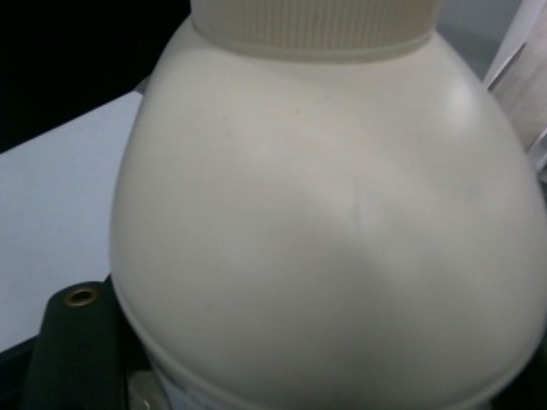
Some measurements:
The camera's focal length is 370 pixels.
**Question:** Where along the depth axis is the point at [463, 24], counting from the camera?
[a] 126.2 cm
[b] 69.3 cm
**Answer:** a

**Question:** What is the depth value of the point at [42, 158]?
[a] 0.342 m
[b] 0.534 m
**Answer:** a

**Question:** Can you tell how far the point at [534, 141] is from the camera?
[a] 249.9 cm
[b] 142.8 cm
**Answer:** b

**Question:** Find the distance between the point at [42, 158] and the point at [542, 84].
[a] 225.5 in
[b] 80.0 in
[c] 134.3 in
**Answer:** b

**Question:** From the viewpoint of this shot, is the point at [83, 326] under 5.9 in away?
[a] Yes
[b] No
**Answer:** a

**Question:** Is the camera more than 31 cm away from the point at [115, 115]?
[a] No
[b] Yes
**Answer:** b

